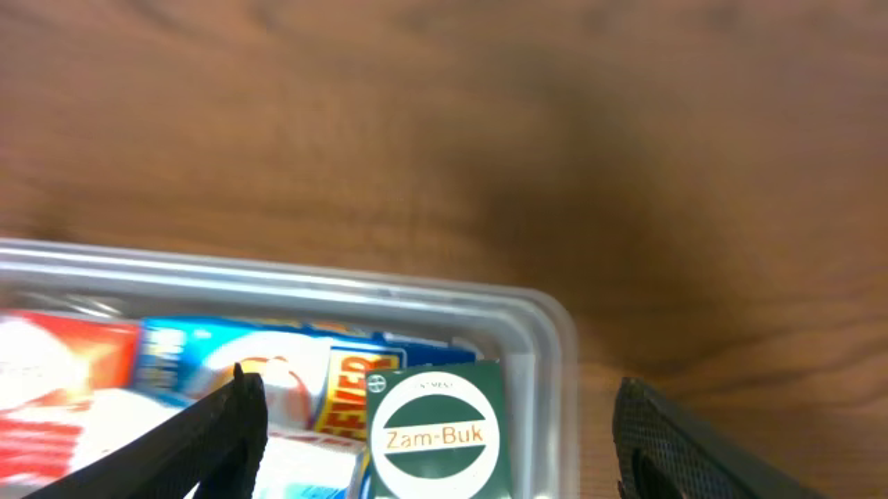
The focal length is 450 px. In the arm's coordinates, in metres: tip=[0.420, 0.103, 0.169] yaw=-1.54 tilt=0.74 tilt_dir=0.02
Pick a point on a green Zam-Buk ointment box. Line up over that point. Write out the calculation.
Green Zam-Buk ointment box: at (436, 404)
Going straight down, the gripper lands at: (439, 401)
Error right in the picture ≈ -0.001 m
Error up in the picture ≈ -0.002 m
Picture right, in the arm's axes = (cos(yaw), sin(yaw)) = (cos(-1.54), sin(-1.54)) = (0.031, -1.000)
Picture up, in the arm's axes = (-sin(yaw), cos(yaw)) = (1.000, 0.031)
Move = error right × picture right + error up × picture up = -0.001 × (0.031, -1.000) + (-0.002) × (1.000, 0.031) = (-0.002, 0.001) m
Goal = tip + move = (0.420, 0.103) + (-0.002, 0.001) = (0.418, 0.104) m
Distance to move = √((-0.002)² + 0.001²) = 0.002 m
Lined up already (within 0.02 m)? 0.002 < 0.02, so yes
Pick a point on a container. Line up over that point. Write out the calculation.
Container: at (507, 320)
Going straight down, the gripper lands at: (439, 401)
Error right in the picture ≈ 0.030 m
Error up in the picture ≈ 0.034 m
Picture right, in the arm's axes = (cos(yaw), sin(yaw)) = (cos(-1.54), sin(-1.54)) = (0.031, -1.000)
Picture up, in the arm's axes = (-sin(yaw), cos(yaw)) = (1.000, 0.031)
Move = error right × picture right + error up × picture up = 0.030 × (0.031, -1.000) + 0.034 × (1.000, 0.031) = (0.035, -0.029) m
Goal = tip + move = (0.420, 0.103) + (0.035, -0.029) = (0.455, 0.074) m
Distance to move = √(0.035² + (-0.029)²) = 0.045 m
Lined up already (within 0.02 m)? 0.045 ≥ 0.02, so no
